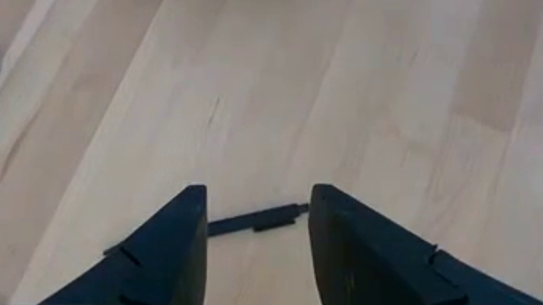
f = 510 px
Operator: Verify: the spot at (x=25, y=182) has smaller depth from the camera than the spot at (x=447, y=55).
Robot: Yes.
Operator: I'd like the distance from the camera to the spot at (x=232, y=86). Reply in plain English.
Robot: The spot at (x=232, y=86) sits about 378 millimeters away.
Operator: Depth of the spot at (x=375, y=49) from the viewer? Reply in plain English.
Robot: I'd estimate 397 millimeters.
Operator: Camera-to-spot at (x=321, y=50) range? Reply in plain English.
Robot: It's about 392 millimeters away.
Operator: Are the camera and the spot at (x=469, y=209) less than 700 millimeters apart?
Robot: Yes.
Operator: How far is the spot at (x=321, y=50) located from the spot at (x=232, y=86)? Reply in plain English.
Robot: That's roughly 75 millimeters.
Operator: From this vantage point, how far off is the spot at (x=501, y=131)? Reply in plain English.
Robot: Roughly 390 millimeters from the viewpoint.
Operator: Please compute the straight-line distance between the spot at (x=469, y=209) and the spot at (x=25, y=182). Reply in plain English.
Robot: Roughly 316 millimeters.
